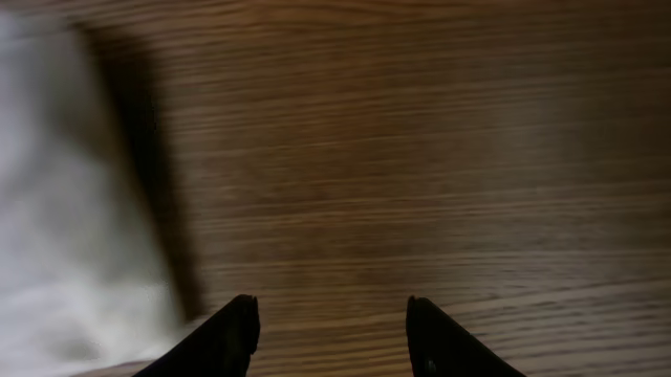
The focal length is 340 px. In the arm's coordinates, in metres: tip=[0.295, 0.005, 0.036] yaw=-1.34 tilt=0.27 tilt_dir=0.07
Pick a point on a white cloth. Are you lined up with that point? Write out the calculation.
White cloth: at (91, 314)
Spot straight below the gripper: (327, 251)
Offset right in the image ~ -0.101 m
Offset up in the image ~ -0.030 m
Image right, in the arm's axes = (cos(yaw), sin(yaw)) = (cos(-1.34), sin(-1.34)) = (0.229, -0.973)
Image up, in the arm's axes = (-sin(yaw), cos(yaw)) = (0.973, 0.229)
Move = offset right * image right + offset up * image up = -0.101 * (0.229, -0.973) + (-0.030) * (0.973, 0.229) = (-0.052, 0.091) m
Target = tip + move = (0.295, 0.005) + (-0.052, 0.091) = (0.243, 0.096) m
Length of the move = sqrt((-0.052)**2 + 0.091**2) = 0.105 m
Lined up (within 0.02 m)? 0.105 >= 0.02, so no
